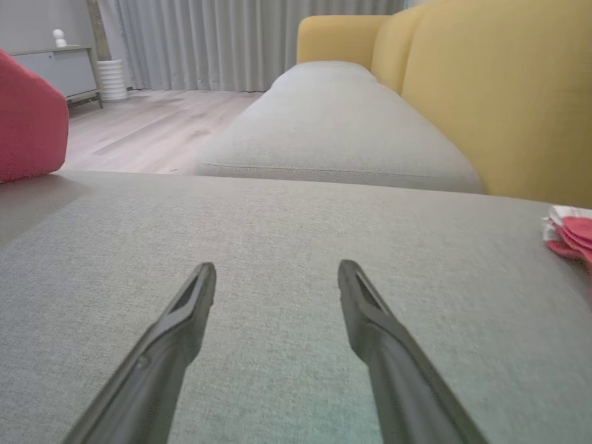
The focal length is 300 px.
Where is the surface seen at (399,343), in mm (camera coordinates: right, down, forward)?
(25, 29, 72)

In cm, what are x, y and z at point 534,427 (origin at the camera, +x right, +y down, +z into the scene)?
(11.6, 10.0, 14.3)

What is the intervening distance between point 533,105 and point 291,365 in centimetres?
58.1

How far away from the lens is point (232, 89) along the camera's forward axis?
3.593m

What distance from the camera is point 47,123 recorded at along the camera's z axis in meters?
0.350

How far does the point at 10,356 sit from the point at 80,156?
1.818m

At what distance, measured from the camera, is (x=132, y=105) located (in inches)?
111.23

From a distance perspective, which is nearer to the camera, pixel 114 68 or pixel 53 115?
pixel 53 115

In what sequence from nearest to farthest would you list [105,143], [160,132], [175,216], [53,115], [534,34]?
[175,216] → [53,115] → [534,34] → [105,143] → [160,132]

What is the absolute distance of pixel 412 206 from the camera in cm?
34.3

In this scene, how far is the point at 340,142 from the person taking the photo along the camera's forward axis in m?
0.619

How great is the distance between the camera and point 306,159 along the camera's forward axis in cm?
57.7

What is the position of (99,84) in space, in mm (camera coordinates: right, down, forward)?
(-1777, -1253, 2686)

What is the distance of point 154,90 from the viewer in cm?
364.3

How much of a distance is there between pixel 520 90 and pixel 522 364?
21.37 inches

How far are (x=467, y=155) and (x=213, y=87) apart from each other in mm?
3513

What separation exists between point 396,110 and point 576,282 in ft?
2.368

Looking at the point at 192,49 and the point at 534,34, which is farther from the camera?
the point at 192,49

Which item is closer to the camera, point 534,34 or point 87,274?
point 87,274

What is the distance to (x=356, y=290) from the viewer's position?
9.0 cm

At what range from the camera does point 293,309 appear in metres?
0.195

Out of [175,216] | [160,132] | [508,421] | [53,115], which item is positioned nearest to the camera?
[508,421]

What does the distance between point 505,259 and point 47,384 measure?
13.15 inches
